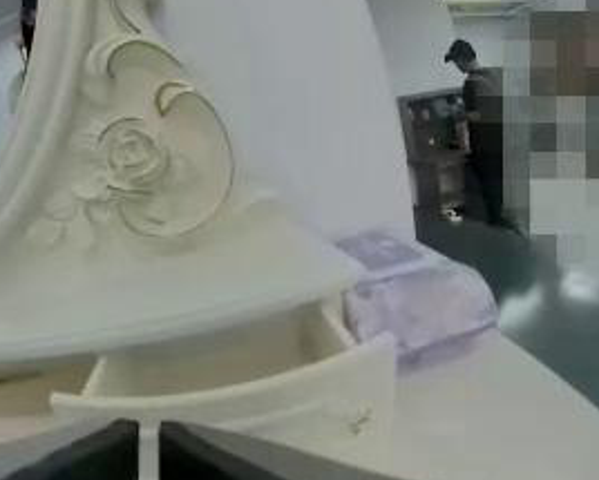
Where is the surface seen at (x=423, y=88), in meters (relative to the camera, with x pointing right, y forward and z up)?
(1.340, 3.563, 1.511)

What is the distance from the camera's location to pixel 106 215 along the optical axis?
26.9cm

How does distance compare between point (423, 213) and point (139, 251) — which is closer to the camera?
point (139, 251)

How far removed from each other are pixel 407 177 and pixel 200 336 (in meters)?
0.31

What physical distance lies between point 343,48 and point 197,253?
25.4 centimetres

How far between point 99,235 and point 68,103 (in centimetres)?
12.6

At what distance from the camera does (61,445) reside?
0.07 metres

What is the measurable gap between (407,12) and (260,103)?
3.95 m

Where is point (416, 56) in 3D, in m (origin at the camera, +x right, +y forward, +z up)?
(1.301, 3.485, 1.817)

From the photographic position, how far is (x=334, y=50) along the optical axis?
1.109 ft

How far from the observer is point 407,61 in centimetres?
345.9

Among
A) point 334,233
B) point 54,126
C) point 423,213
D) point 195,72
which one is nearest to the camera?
point 54,126

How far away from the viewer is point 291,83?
1.064ft

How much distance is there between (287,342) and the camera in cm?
26.6

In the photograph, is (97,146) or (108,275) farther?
(108,275)

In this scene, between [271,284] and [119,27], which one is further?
[119,27]

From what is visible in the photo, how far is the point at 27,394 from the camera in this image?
0.794 feet

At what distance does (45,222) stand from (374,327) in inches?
11.48

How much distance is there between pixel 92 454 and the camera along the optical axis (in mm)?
68

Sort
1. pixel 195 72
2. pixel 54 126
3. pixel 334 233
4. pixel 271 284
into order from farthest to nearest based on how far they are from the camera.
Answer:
pixel 334 233, pixel 195 72, pixel 54 126, pixel 271 284

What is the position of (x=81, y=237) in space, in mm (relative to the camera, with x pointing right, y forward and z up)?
(-198, 267, 4)

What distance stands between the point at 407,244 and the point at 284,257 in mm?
114

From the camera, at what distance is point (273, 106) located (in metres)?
0.32
